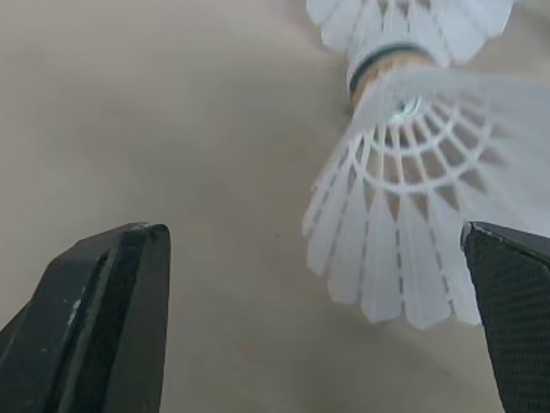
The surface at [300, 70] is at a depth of 7.3 in.
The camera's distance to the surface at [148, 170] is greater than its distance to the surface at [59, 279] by 3.3 in.
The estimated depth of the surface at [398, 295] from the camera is 5.3 in.
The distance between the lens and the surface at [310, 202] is 6.1 in.
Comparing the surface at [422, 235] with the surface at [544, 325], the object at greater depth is the surface at [422, 235].
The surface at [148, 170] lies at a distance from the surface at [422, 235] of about 2.9 in.
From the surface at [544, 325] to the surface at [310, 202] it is 3.3 in.
